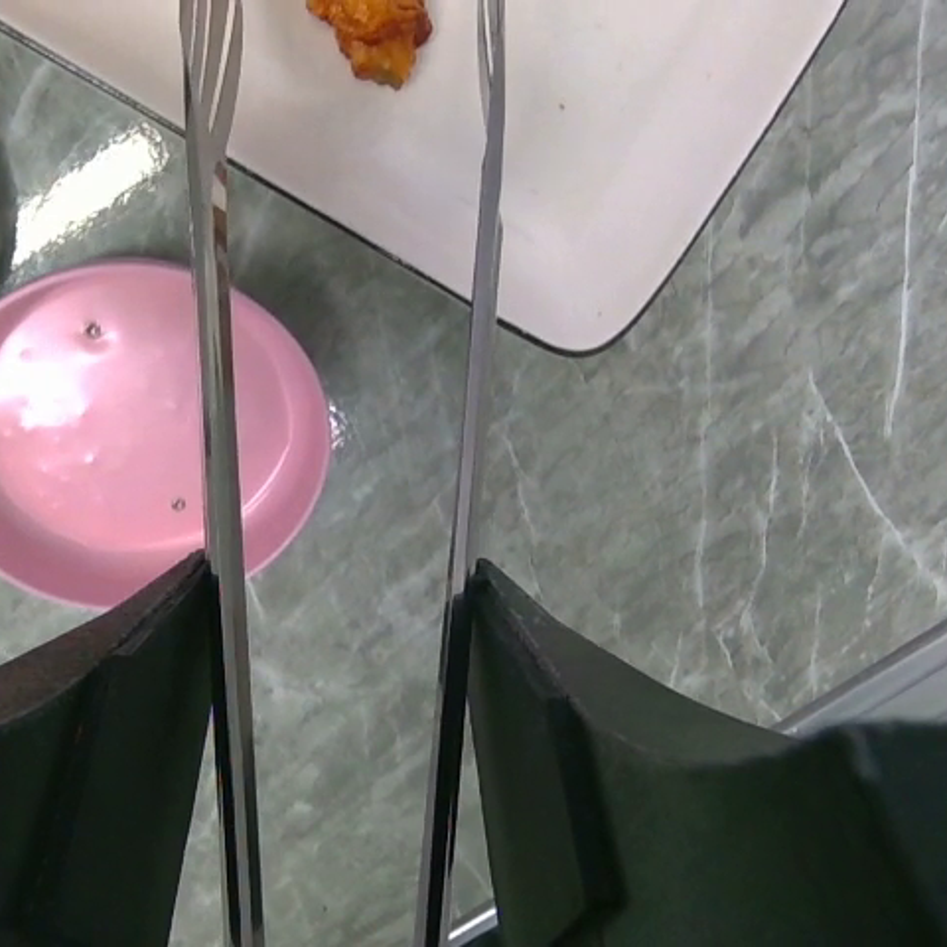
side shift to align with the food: 0.7 cm right
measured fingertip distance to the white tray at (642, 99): 17.8 cm
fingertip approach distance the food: 13.2 cm
